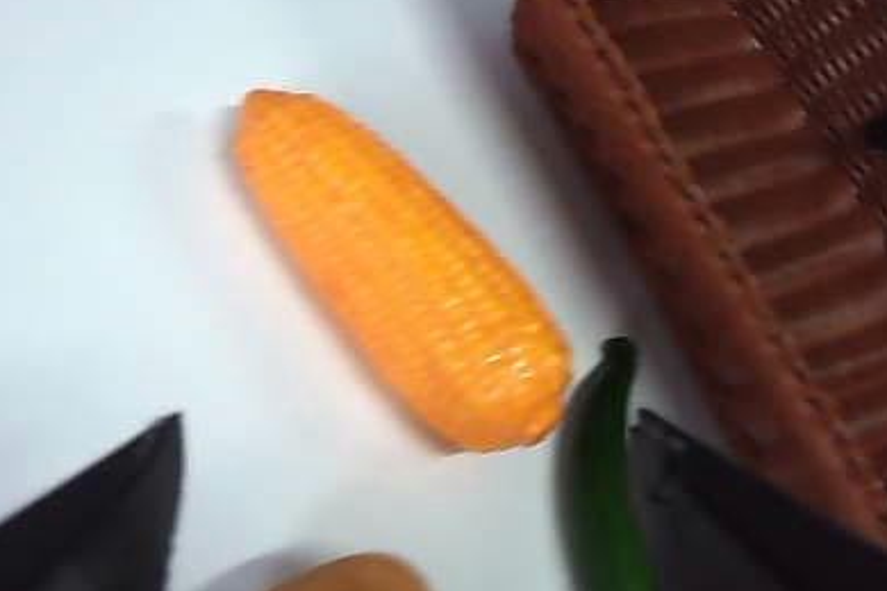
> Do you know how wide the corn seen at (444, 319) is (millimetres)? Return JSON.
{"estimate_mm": 48}
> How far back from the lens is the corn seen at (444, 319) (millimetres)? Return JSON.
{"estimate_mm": 291}
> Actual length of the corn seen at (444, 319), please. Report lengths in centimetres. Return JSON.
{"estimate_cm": 13.6}
